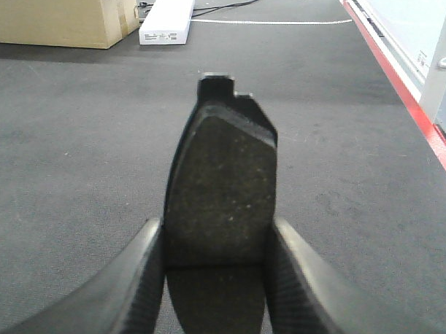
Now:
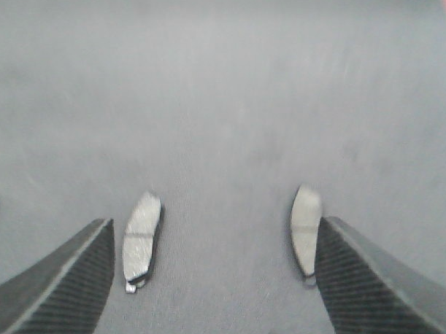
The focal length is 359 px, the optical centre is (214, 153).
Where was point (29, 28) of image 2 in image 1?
[39, 103]
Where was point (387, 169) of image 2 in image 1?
[356, 214]
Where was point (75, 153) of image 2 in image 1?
[66, 197]
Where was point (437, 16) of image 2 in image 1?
[391, 104]
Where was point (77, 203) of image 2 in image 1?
[61, 237]
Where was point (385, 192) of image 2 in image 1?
[356, 232]
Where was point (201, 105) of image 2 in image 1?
hidden
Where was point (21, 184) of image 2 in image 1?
[9, 221]
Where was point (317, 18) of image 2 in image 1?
[290, 103]
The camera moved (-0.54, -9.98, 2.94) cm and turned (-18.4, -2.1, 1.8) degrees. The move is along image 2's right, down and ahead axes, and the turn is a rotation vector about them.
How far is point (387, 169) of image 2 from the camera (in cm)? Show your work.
Match in image 1: (356, 214)
Lens distortion: small
Without the rotation = (356, 214) rotated by (18.4, 2.1, -1.8) degrees = (371, 93)
Parallax in y = 93 - 169 = -76 px
Pixels from centre = 93 - 153 = -60 px
Depth = (focal length * move down - pixels from centre * move ahead) / parallax = (359 * (-9.98) - (-60) * 2.94) / (-76) = (-3582.82 - (-176.4)) / (-76) = -3406.42 / (-76) = 44.8 cm
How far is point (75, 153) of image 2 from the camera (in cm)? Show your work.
Match in image 1: (66, 197)
Lens distortion: small
Without the rotation = (66, 197) rotated by (18.4, 2.1, -1.8) degrees = (79, 85)
Parallax in y = 85 - 153 = -68 px
Pixels from centre = 85 - 153 = -68 px
Depth = (focal length * move down - pixels from centre * move ahead) / parallax = (359 * (-9.98) - (-68) * 2.94) / (-68) = (-3582.82 - (-199.92)) / (-68) = -3382.9 / (-68) = 49.7 cm
